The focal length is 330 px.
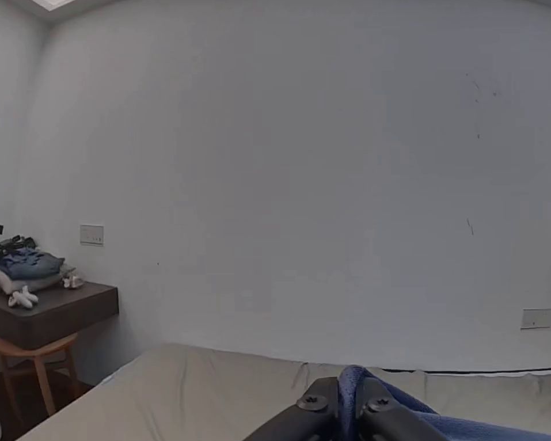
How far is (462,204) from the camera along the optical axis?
1.178 m

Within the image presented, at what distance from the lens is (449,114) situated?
1.188 meters

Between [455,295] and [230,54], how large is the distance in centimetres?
145.7

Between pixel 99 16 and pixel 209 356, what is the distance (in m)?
2.006

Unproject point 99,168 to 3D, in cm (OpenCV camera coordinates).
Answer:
(-92.2, -26.9, 156.3)

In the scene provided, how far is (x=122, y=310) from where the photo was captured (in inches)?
60.71

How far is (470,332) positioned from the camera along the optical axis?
3.811 feet

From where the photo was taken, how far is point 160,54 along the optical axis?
1.492 meters

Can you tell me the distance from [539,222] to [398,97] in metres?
0.829

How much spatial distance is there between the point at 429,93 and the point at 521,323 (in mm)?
1099

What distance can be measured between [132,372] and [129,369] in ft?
0.087

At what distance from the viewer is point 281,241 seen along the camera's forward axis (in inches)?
53.08

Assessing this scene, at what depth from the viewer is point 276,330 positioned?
1.355 meters

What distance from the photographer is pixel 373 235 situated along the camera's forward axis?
1263 millimetres

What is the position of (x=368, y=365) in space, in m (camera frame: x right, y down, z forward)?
(0.377, 0.622, 1.263)

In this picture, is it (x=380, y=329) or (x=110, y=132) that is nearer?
(x=380, y=329)

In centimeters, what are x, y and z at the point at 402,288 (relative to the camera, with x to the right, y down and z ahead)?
(51.0, 27.8, 123.4)

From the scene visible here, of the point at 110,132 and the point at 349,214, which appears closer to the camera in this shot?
the point at 349,214

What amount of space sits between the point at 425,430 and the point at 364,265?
4.113 feet

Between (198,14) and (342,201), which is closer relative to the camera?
(342,201)

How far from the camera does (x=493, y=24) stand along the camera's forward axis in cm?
112.6
